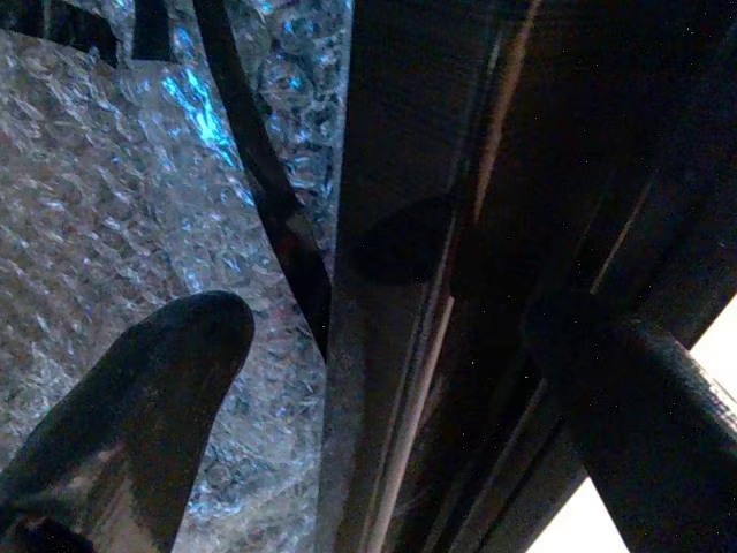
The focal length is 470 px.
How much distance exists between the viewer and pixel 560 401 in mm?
91

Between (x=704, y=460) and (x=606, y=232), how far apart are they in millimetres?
45

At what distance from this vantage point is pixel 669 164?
84mm

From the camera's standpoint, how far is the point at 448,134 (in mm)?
72

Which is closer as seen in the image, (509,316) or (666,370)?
(666,370)

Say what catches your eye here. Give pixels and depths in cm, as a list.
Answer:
- black fridge door (461, 230): 8.1 cm

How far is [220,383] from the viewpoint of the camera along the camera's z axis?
8.5 centimetres

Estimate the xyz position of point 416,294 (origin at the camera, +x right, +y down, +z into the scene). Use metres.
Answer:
(0.009, 0.004, 0.091)

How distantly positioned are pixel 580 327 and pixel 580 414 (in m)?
0.02

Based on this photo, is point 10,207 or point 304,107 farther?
point 10,207

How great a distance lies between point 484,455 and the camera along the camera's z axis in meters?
0.14

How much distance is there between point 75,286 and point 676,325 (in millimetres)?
141

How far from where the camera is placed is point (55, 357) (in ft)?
0.47

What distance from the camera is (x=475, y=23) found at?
0.204 ft

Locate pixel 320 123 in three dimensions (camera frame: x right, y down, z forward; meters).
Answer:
(-0.010, -0.032, 0.096)

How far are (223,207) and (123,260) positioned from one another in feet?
0.11

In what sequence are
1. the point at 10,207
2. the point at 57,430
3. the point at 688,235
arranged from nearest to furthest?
the point at 57,430 → the point at 688,235 → the point at 10,207

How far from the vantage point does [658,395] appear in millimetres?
68
